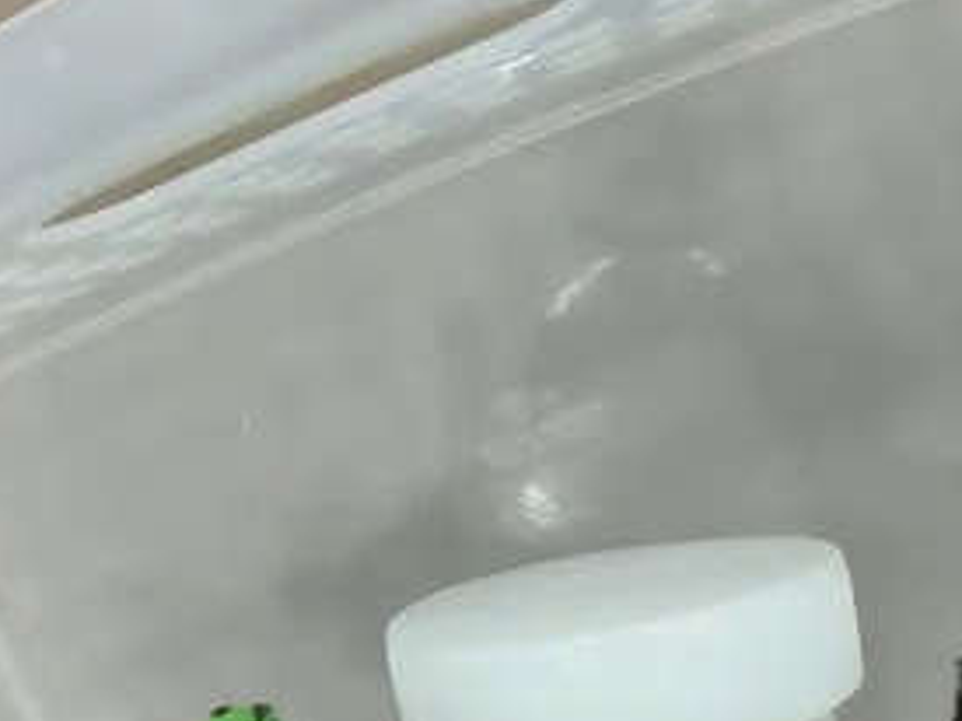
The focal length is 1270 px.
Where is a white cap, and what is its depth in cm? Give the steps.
Pixel: (613, 663)
Edges: (399, 703), (853, 620)
Span in the image = √((853 - 399)² + (703 - 620)²) = 462 px
Physical span ≈ 4.8 cm
Distance from the camera = focal length × physical span / span in the image = 1270 × 4.8 / 462 = 13.2 cm
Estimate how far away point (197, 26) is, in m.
0.09
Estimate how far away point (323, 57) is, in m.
0.09
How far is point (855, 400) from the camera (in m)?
0.17
